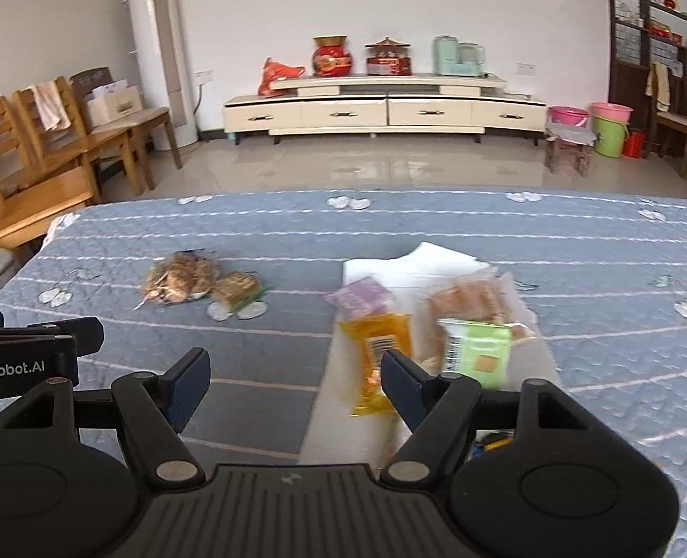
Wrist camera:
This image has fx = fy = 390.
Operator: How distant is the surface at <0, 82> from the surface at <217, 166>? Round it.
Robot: roughly 1.48 m
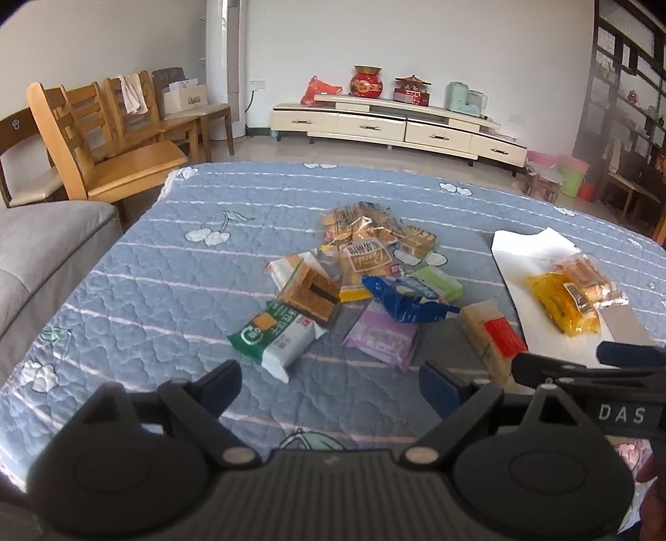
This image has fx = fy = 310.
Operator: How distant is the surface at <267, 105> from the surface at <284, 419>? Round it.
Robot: roughly 3.02 m
